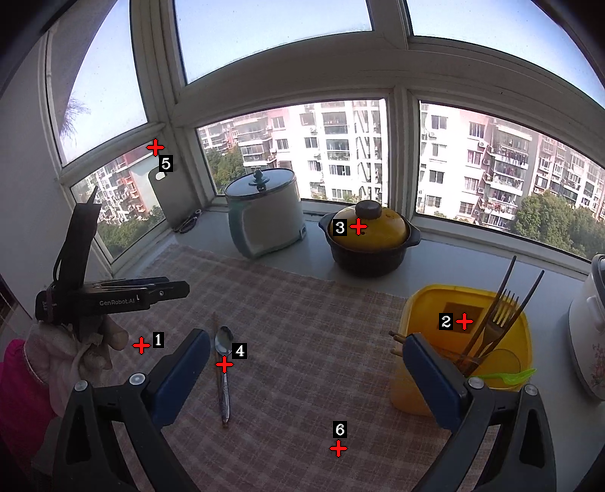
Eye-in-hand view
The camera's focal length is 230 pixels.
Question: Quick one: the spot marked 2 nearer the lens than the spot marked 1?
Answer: yes

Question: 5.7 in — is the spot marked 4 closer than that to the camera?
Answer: no

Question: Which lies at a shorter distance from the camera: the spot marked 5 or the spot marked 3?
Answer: That would be the spot marked 3.

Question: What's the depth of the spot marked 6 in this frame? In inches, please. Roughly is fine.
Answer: 9 in.

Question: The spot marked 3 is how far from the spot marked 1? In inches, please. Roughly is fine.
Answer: I'd say 19 in.

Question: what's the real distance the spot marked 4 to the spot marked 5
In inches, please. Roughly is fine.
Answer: Roughly 30 in.

